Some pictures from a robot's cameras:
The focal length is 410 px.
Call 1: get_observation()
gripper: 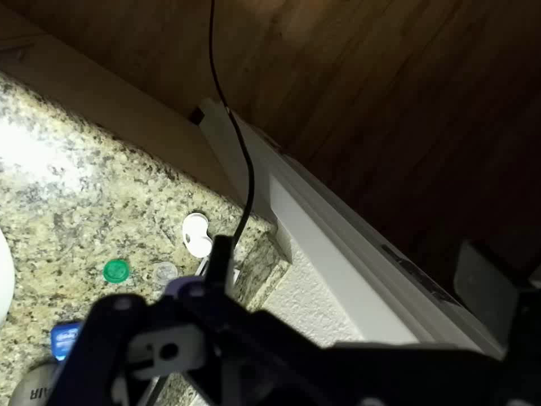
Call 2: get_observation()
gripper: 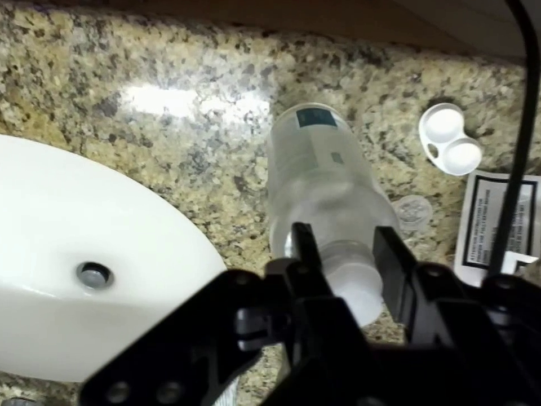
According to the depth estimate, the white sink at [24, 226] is 0.383 meters from the camera.
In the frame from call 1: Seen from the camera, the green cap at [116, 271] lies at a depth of 0.525 meters.
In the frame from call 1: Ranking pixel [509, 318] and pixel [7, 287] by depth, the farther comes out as pixel [7, 287].
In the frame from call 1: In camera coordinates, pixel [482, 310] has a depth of 0.141 meters.
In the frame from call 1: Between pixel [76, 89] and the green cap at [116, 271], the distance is 0.273 meters.
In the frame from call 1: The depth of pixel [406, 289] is 0.367 meters.
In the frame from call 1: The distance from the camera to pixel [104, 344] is 0.093 meters.
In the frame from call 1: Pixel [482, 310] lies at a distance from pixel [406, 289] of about 0.235 meters.
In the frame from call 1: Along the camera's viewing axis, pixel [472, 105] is 1.583 meters out.
